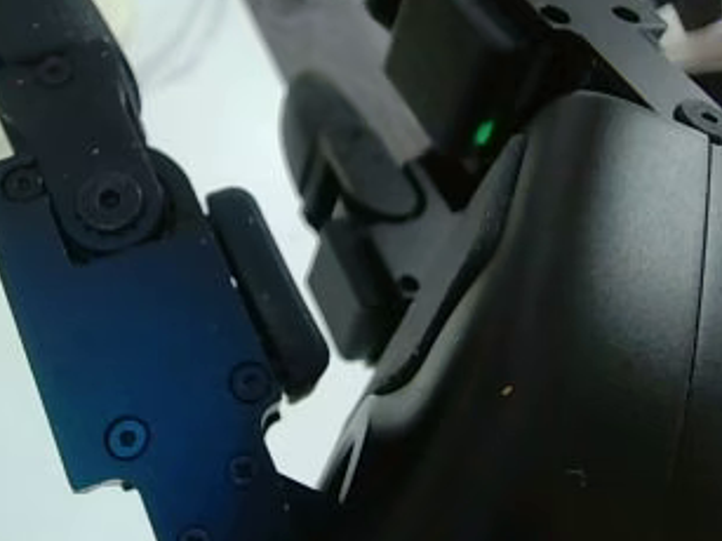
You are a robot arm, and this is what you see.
1. what depth is the spot at pixel <231, 513> at
(in cm) Digits only.
7.0
2. What distance separates the spot at pixel <22, 43> from the camera, in cm? Digits only.
8.4
3. Please identify which of the spot at pixel <144, 365> and the spot at pixel <335, 15> is nearest the camera.
spot at pixel <144, 365>
4. Need the farther of the spot at pixel <238, 132> and the spot at pixel <224, 288> from the camera.
spot at pixel <238, 132>
5. the camera and the spot at pixel <215, 332> less than 4 centimetres apart?
No
